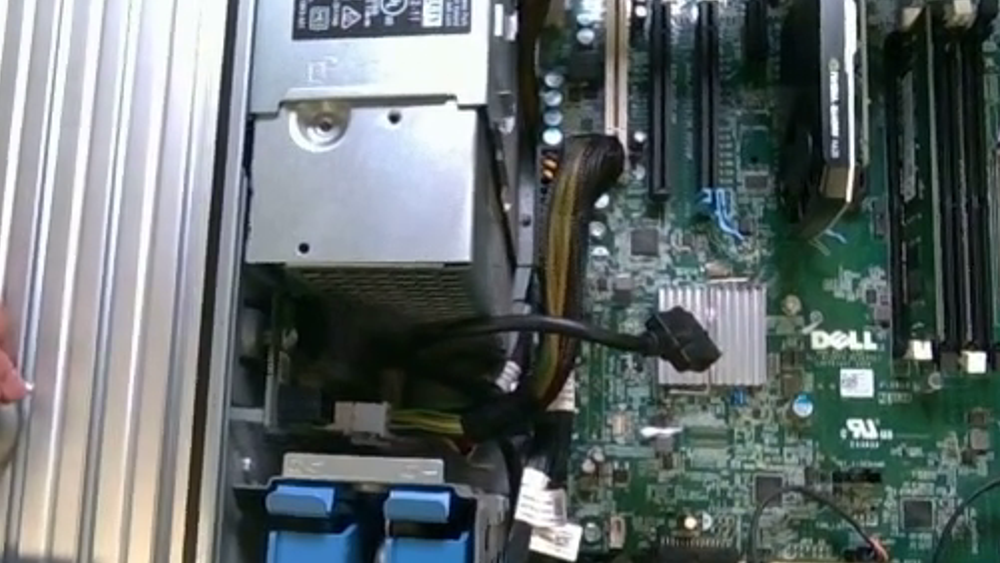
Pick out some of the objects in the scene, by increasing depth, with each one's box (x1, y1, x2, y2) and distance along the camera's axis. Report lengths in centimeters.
1. silver heat sink: [657, 282, 768, 387]; 33.2 cm
2. blue flat cable: [697, 188, 745, 242]; 33.3 cm

